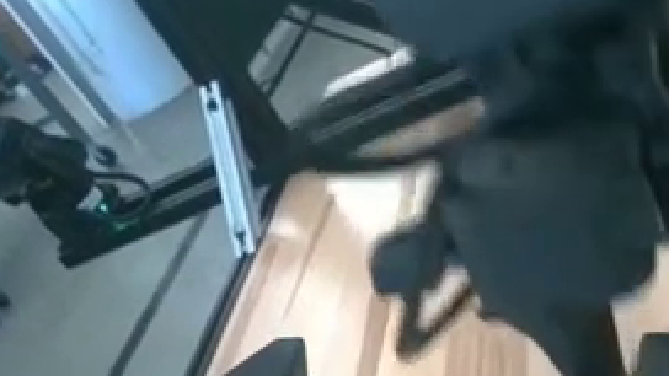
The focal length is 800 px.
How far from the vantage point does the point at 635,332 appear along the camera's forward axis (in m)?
0.359

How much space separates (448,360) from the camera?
0.418 m

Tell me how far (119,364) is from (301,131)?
1.981 metres

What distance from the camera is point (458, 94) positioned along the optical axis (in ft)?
2.147

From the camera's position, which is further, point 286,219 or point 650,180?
point 286,219

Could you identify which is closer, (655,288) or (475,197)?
(475,197)

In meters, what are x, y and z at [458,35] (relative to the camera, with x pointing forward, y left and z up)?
(0.174, -0.027, 0.033)

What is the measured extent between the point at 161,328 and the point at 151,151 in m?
1.700

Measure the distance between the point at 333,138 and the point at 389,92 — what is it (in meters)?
0.064

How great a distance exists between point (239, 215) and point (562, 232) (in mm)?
482

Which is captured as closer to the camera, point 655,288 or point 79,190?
point 655,288

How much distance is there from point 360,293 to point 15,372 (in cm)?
273.3

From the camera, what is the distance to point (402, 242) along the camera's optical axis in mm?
283

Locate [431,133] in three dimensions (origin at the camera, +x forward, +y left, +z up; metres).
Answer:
(0.645, -0.079, 0.043)

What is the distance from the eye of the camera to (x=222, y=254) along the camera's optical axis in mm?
678

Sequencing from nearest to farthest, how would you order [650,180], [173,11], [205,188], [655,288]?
[650,180], [655,288], [173,11], [205,188]

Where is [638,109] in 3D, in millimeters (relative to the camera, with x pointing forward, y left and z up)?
(197, -77, 20)

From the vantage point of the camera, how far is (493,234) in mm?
206

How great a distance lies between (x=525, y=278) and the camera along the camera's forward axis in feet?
0.684

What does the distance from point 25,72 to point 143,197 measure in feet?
13.232

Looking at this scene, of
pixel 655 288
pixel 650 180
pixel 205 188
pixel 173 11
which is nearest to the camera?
pixel 650 180

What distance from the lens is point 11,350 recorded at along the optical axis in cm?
312.4

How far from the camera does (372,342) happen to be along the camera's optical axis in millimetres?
465
